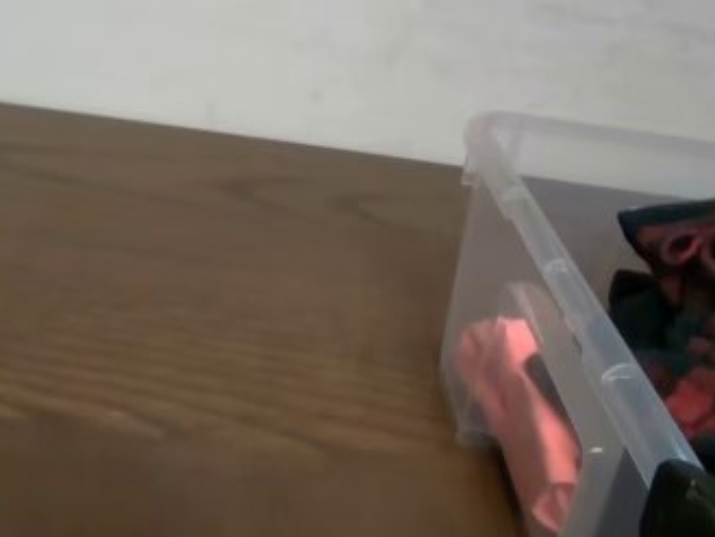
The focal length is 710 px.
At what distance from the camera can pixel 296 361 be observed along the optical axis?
36.8cm

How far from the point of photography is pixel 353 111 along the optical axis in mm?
592

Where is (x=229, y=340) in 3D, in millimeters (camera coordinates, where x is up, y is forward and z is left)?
(-38, 373, 69)

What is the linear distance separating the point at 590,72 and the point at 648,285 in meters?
0.316

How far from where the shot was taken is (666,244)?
302 millimetres

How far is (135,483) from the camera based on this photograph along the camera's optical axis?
285 mm

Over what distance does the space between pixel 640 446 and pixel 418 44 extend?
453 millimetres

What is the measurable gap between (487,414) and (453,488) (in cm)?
3.6

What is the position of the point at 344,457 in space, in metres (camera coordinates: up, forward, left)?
(-0.085, 0.321, 0.007)

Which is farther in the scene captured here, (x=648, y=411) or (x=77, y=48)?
(x=77, y=48)

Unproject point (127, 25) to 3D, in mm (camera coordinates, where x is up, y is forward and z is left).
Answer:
(194, 541, 184)

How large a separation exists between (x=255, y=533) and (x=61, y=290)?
0.598 feet

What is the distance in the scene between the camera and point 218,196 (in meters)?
0.497

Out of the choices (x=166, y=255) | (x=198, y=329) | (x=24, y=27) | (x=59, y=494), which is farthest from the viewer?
(x=24, y=27)

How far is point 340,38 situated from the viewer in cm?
55.8

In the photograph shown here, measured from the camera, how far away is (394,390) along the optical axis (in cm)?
36.6

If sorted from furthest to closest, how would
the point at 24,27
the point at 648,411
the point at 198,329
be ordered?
1. the point at 24,27
2. the point at 198,329
3. the point at 648,411

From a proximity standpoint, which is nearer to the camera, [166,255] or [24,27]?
[166,255]

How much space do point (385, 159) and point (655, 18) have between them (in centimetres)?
23.6

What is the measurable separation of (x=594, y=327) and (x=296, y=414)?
0.564 ft

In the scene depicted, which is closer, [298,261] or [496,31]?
[298,261]

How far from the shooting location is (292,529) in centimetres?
28.3

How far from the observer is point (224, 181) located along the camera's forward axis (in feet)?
1.699
